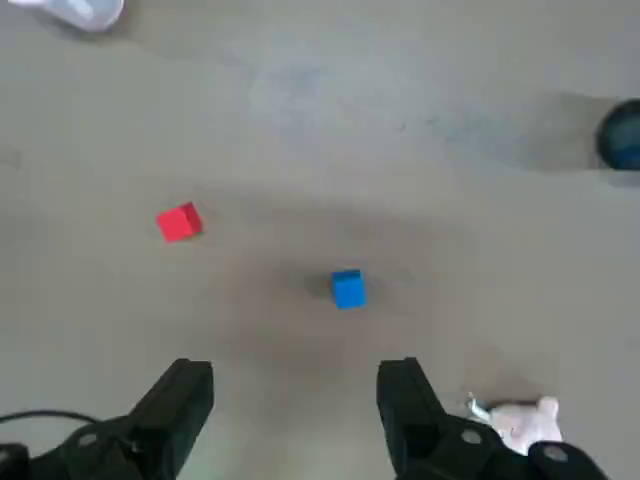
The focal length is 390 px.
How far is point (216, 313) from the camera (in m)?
0.510
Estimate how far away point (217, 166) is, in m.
0.460
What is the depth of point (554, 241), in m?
0.481
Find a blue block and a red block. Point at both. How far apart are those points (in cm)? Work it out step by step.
Blue block: at (347, 288), depth ≈ 46.4 cm
Red block: at (178, 223), depth ≈ 44.6 cm
Difference across the image ≈ 21.1 cm
Depth difference = 46.4 − 44.6 = 1.8 cm
Total distance = √(difference across the image² + depth difference²) = √(21.1² + 1.8²) = 21.2 cm
